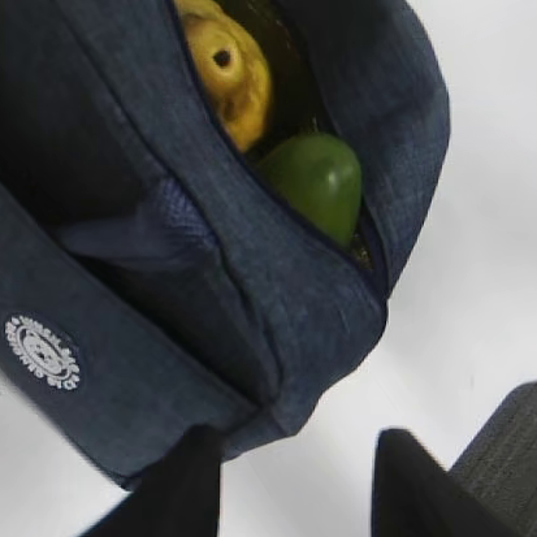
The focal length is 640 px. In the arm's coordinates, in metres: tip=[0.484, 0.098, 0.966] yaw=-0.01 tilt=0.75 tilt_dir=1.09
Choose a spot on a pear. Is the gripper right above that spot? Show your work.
Pear: pixel (225, 65)
Where the gripper would land: (124, 470)
Gap right in the image ≈ 0.000 m
Gap up in the image ≈ 0.127 m
Image right, in the arm's axes = (cos(yaw), sin(yaw)) = (cos(-0.01), sin(-0.01)) = (1.000, -0.010)
Image up, in the arm's axes = (-sin(yaw), cos(yaw)) = (0.010, 1.000)
Move = gap right · image right + gap up · image up = 0.000 · (1.000, -0.010) + 0.127 · (0.010, 1.000) = (0.001, 0.127) m
New position = tip + move = (0.484, 0.098) + (0.001, 0.127) = (0.485, 0.225) m
Distance to move = √(0.001² + 0.127²) = 0.127 m
Lined up (within 0.02 m)? 0.127 ≥ 0.02, so no
